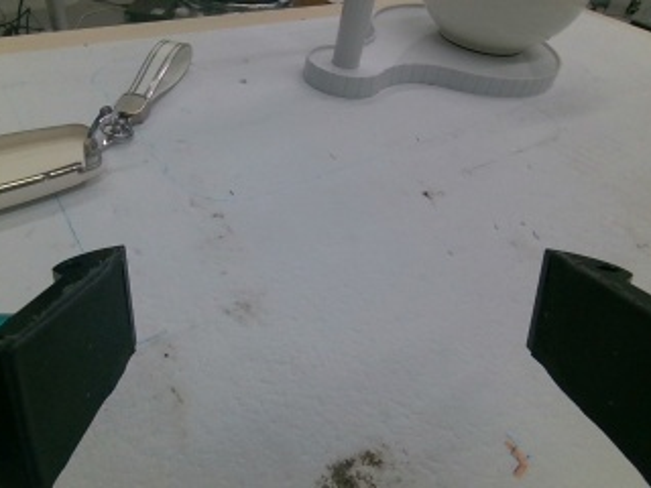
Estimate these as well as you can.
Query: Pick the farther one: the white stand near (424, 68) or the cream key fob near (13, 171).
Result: the white stand
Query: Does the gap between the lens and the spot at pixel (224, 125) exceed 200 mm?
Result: yes
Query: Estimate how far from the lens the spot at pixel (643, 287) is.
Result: 224 mm
